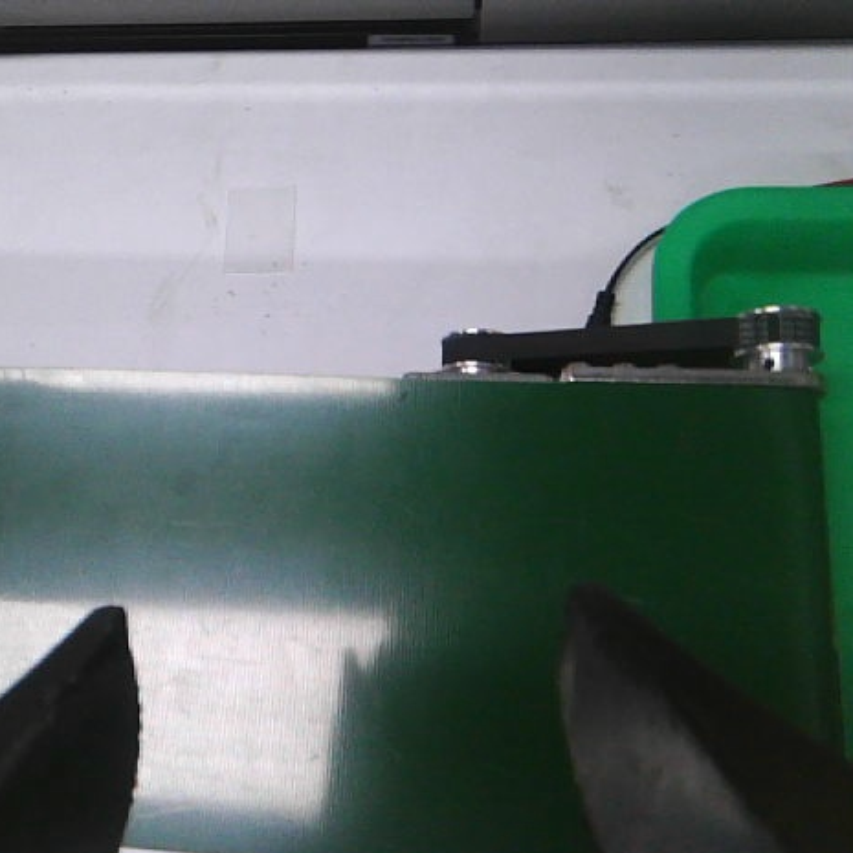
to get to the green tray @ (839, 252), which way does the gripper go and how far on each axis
right by 17.9 cm; up by 1.1 cm; forward by 23.7 cm

